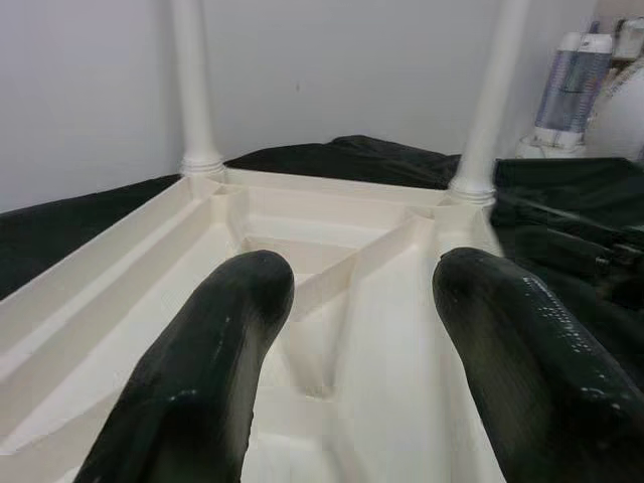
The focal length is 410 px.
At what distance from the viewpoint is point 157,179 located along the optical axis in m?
0.536

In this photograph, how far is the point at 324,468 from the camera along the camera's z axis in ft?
0.636

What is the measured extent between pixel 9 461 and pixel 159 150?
1.381 feet

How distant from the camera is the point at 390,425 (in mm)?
218

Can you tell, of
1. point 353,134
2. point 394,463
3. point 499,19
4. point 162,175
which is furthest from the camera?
point 353,134

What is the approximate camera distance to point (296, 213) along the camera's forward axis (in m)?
0.470

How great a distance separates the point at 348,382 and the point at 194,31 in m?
0.388

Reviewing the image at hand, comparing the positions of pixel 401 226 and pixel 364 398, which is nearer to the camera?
pixel 364 398

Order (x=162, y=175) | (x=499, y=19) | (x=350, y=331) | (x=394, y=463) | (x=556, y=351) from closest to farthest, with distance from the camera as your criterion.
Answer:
(x=556, y=351) → (x=394, y=463) → (x=350, y=331) → (x=499, y=19) → (x=162, y=175)

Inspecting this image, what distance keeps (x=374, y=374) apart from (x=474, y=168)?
11.41 inches

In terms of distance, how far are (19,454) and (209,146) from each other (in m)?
0.363

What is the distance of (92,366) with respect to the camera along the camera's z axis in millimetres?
236

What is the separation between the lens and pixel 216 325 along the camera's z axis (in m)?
0.066

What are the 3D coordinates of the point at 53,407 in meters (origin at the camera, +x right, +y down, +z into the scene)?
(-0.142, 0.086, 0.209)

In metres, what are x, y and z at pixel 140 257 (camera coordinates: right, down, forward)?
(-0.148, 0.013, 0.319)

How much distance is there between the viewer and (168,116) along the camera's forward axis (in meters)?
0.529

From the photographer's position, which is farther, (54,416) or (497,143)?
(497,143)

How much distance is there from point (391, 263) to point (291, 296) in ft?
0.883

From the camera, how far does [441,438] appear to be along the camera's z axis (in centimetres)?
20.9

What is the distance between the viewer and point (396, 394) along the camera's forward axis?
0.771 ft

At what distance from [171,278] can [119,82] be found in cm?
29.1

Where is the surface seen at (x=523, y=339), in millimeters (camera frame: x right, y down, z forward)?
(32, 16, 65)

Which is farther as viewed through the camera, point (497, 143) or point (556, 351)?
point (497, 143)
